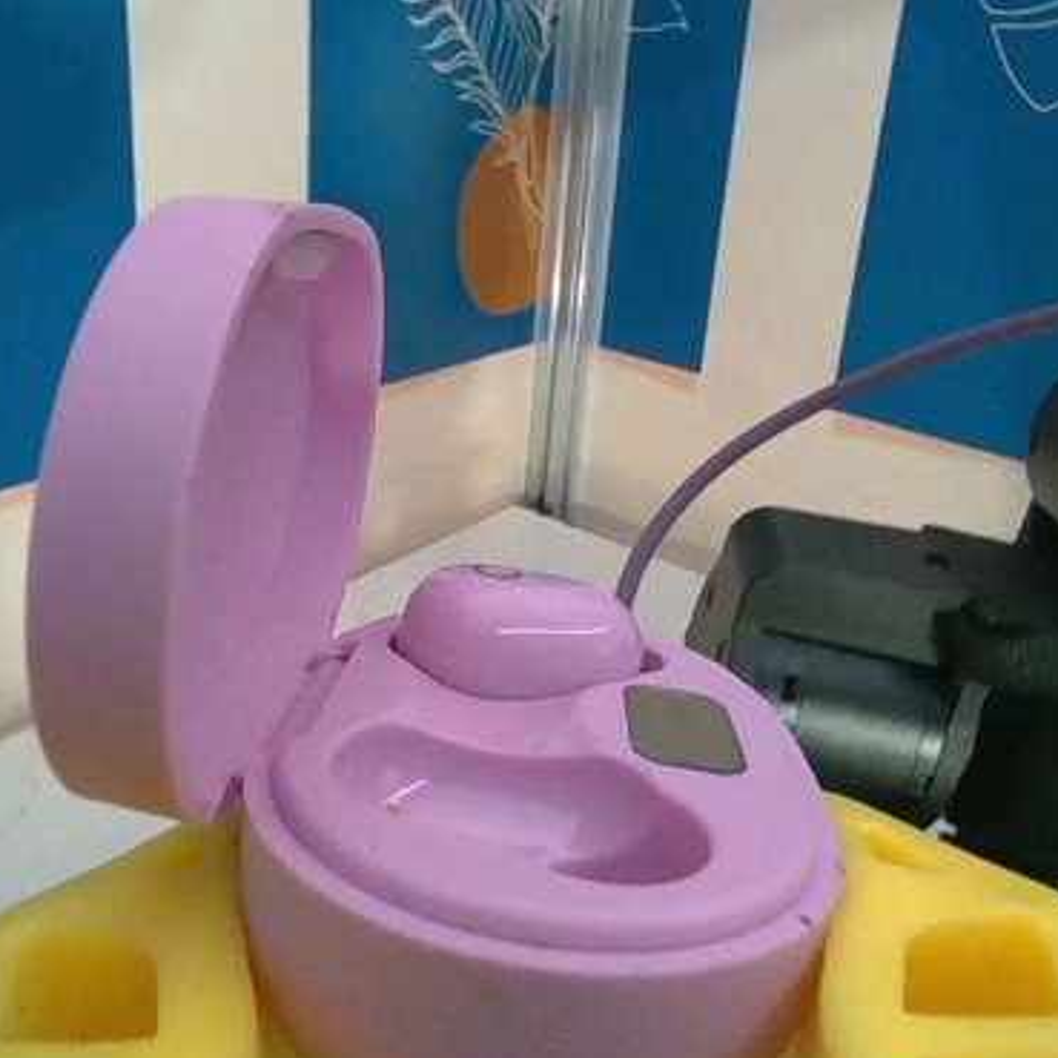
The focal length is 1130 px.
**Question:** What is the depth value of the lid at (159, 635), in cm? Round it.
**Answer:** ~6 cm

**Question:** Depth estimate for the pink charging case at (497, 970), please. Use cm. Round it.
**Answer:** ~6 cm

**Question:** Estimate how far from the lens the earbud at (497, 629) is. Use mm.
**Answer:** ~87 mm

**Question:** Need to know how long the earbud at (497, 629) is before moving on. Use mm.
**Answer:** ~20 mm

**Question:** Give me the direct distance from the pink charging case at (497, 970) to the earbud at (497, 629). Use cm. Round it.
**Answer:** ~3 cm

